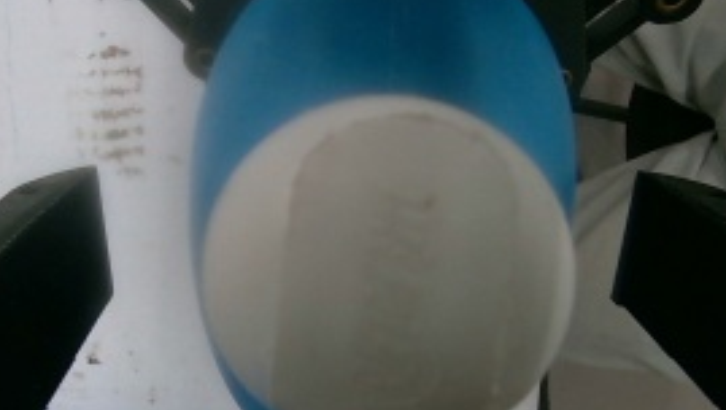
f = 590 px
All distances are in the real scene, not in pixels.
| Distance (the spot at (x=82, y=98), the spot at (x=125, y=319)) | 12.9 cm |
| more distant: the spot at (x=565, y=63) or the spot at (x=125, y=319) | the spot at (x=125, y=319) |
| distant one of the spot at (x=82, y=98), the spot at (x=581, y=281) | the spot at (x=581, y=281) |
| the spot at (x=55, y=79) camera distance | 30.8 cm |
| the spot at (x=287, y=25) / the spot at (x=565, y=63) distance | 5.6 cm |
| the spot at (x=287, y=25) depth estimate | 5.4 cm |
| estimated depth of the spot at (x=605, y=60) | 48.0 cm |
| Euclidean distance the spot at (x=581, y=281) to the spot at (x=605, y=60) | 17.5 cm |
